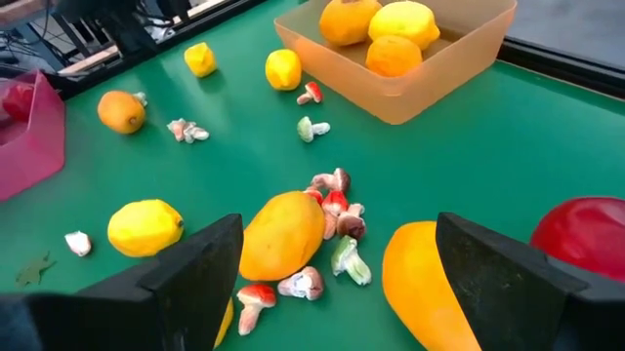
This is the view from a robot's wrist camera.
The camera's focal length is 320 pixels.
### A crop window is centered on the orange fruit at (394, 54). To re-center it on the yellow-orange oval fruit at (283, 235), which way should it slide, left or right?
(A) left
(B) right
A

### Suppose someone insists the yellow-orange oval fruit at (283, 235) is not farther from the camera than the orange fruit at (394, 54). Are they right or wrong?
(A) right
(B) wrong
A

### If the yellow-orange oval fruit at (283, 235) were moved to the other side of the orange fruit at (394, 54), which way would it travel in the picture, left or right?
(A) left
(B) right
B

